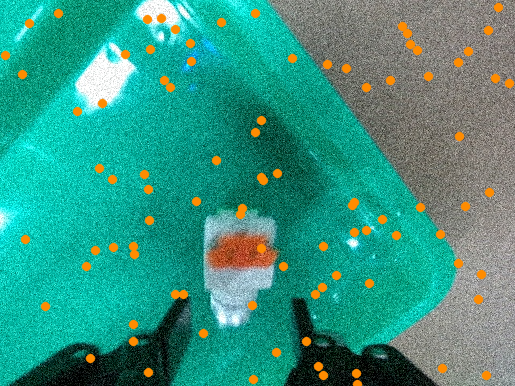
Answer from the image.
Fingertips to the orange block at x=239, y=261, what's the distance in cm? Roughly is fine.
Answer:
3 centimetres
